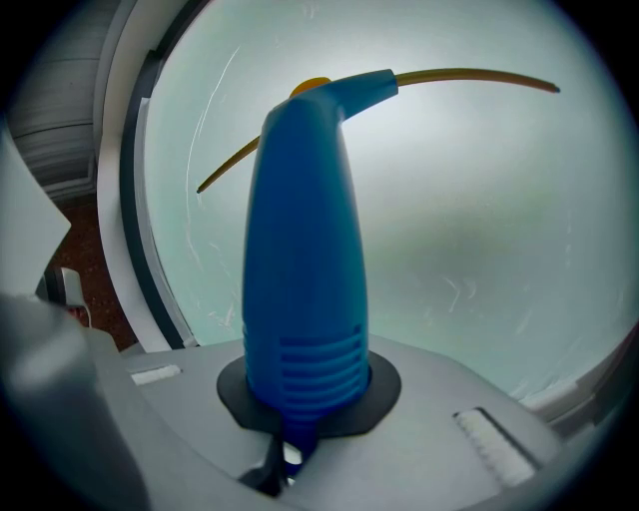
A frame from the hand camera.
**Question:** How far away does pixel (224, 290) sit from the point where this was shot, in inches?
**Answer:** about 8.2 inches

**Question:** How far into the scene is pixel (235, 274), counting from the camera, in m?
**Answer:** about 0.179 meters

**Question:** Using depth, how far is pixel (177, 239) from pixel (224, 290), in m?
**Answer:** about 0.189 meters

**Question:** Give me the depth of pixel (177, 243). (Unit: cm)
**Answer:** about 26.4 centimeters

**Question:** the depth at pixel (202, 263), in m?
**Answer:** about 0.221 meters

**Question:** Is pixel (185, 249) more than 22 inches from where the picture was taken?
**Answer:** no

